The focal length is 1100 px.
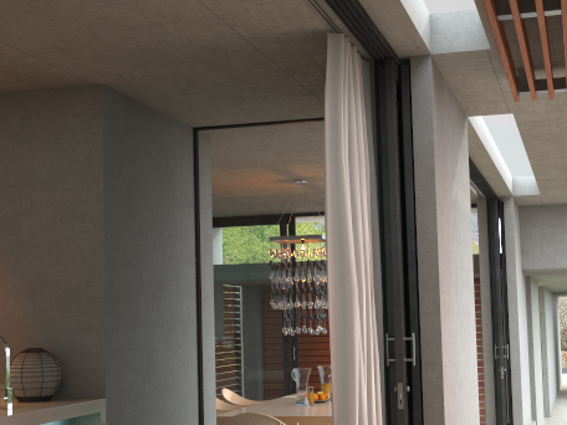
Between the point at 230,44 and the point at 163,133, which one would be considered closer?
the point at 230,44

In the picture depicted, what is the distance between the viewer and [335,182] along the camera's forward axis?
597 centimetres

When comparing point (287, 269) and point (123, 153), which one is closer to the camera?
point (123, 153)

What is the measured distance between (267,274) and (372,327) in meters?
9.94

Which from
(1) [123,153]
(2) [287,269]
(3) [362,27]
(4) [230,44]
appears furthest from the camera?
(2) [287,269]

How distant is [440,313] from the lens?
652 centimetres

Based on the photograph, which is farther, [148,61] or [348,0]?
[148,61]

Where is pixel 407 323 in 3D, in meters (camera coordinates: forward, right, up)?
(6.71, 0.76, -0.68)

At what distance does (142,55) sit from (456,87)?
2343 mm

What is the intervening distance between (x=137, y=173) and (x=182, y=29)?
1.97 m

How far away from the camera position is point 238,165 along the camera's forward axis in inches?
439

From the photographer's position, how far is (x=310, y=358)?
1970 centimetres

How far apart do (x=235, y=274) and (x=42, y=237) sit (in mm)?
9170

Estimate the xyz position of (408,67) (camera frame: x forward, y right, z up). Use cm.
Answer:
(671, 76, 88)

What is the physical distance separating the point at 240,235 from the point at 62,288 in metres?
9.23

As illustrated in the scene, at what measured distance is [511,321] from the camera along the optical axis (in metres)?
14.5

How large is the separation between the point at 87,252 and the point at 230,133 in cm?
244

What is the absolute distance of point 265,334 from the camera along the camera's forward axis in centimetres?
1612

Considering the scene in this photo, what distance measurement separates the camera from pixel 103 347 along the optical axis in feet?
23.2

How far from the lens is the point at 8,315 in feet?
23.8

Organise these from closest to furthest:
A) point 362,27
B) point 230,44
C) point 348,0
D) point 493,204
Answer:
point 348,0 → point 362,27 → point 230,44 → point 493,204

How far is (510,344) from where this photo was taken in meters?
14.4

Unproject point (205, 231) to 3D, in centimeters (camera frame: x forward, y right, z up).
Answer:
(908, -64, -16)
